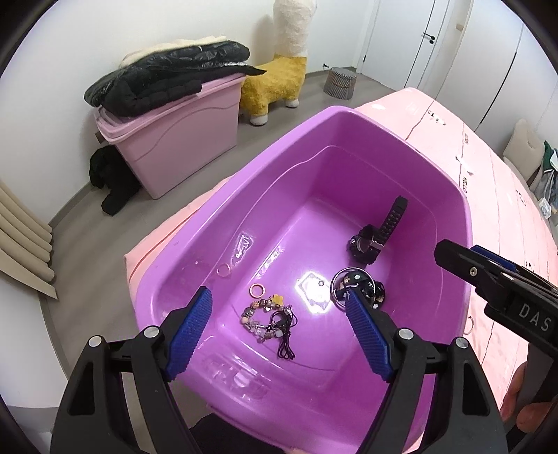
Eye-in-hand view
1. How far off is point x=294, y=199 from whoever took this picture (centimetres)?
31.9 cm
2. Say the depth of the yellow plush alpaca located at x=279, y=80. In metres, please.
1.099 m
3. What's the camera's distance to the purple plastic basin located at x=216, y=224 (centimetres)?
15.7 cm
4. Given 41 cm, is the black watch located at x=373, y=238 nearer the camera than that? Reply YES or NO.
YES
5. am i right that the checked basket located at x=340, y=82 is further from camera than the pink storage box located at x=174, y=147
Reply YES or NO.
YES
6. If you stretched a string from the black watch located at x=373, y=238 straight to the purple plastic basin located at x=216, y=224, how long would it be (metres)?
0.244 m
